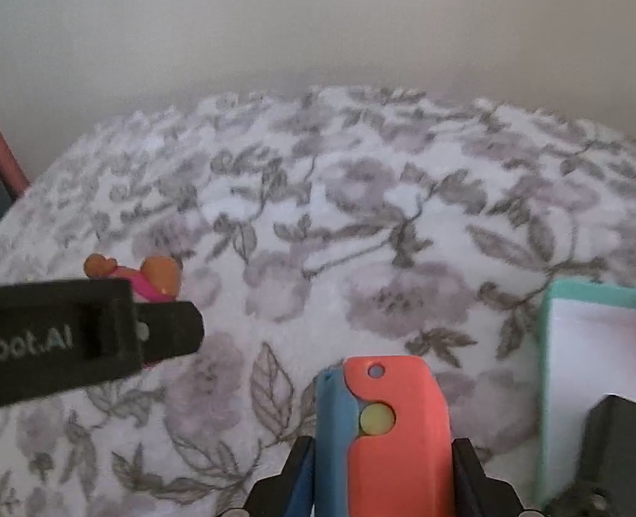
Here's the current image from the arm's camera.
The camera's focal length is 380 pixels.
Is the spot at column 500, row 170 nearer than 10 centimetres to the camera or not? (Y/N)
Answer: N
